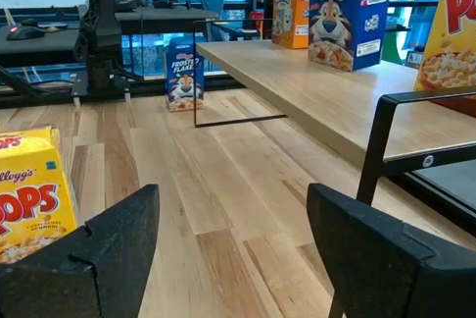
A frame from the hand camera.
How far are the tips of the gripper jaws from the yellow cereal box near (3, 166)? Answer: ~199 millimetres
How much left-right adjustment before the fingers are lined up with the orange box near (291, 12)? Answer: right 107 millimetres
camera view, up or down, to get the fingers pointed at the orange box near (291, 12) Answer: up
How far is the orange box near (291, 12) beyond where the jaws currently end, along the gripper axis? Answer: ~387 millimetres
